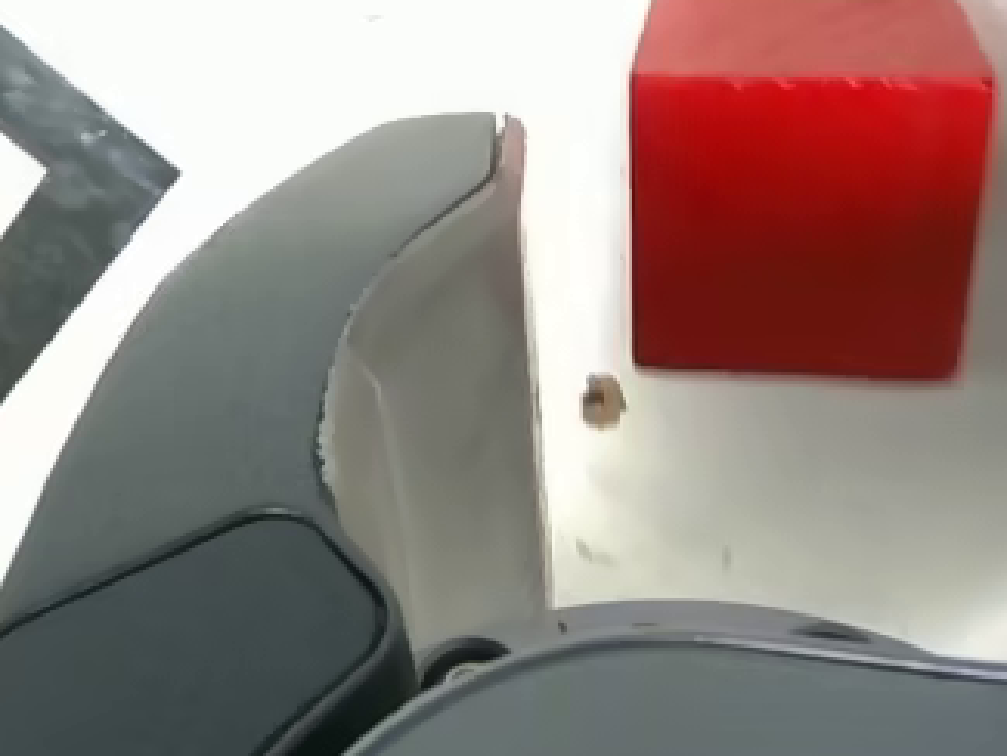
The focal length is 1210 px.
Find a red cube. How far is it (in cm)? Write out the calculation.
Location: (807, 116)
Edge pixels: (630, 181), (983, 181)
Size in the image = 983 - 630 = 353 px
Actual size ≈ 3.9 cm
Depth = focal length * actual size / size in the image = 1210 * 3.9 / 353 = 13.4 cm
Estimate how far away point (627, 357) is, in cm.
20.0
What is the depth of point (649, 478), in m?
0.210
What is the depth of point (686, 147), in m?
0.137
